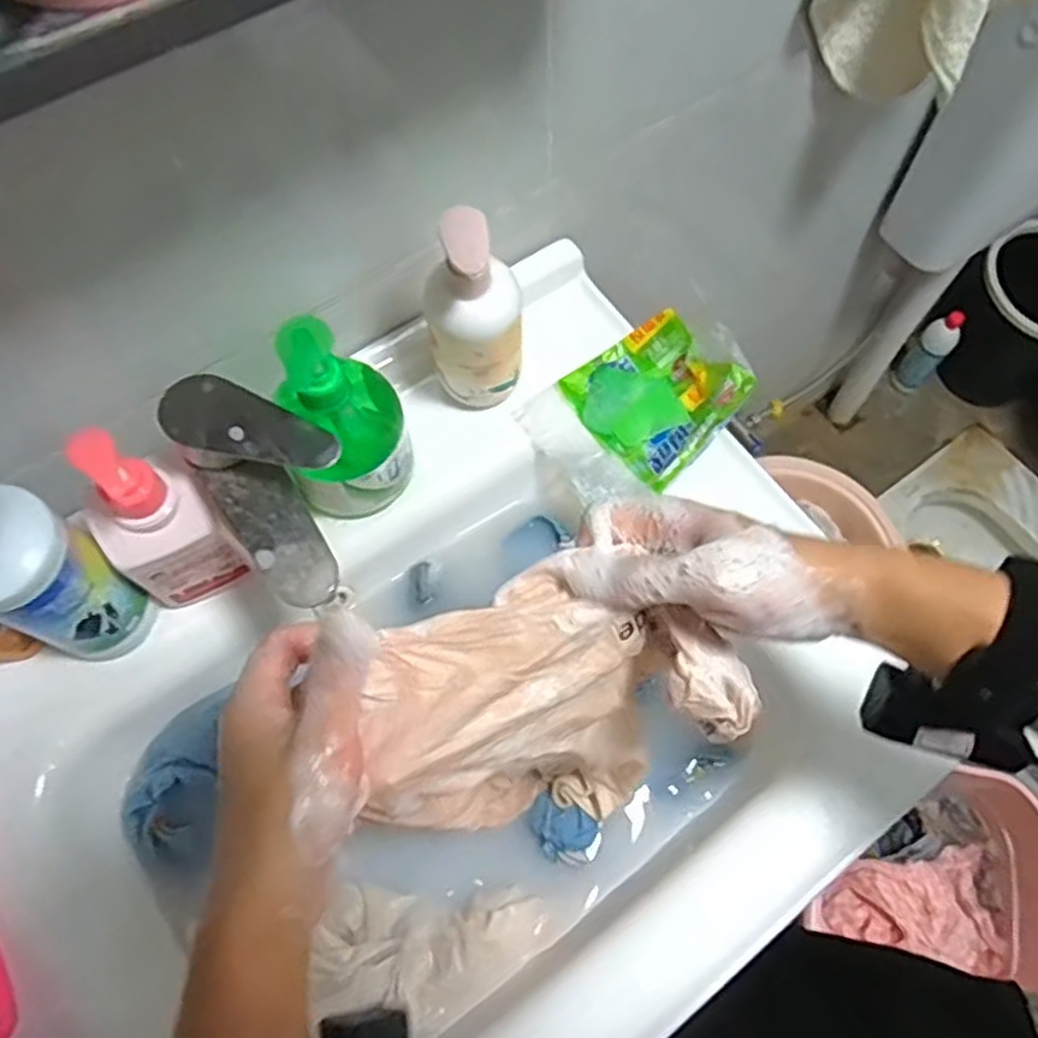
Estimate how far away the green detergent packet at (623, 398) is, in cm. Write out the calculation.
Edge pixels: (553, 471), (737, 348)
True span ~ 16.3 cm
Apparent span = sqrt((737 - 553)**2 + (471 - 348)**2) = 221 px
Focal length ~ 790 px
Distance = focal length * true span / apparent span = 790 * 16.3 / 221 = 58.3 cm
